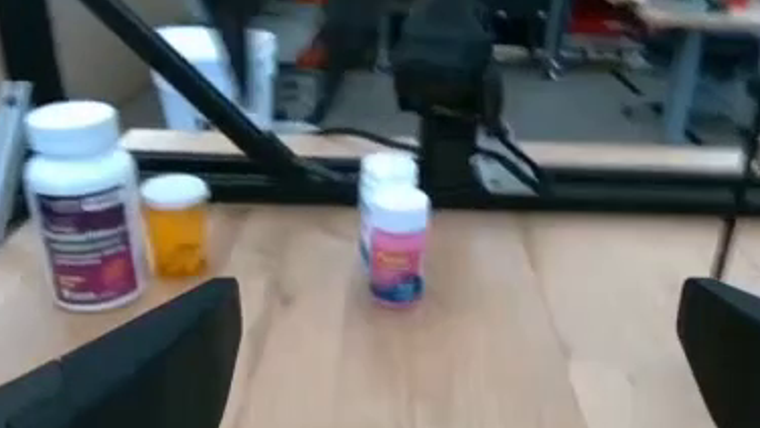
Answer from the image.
The separation between the fingertips and the white bottle at (x=390, y=169) measures 362 millimeters.
The approach-axis offset between the TCP and the label at (x=84, y=220) is 276 millimeters.
The distance from the fingertips to the white cap at (x=71, y=126) is 355 millimeters.
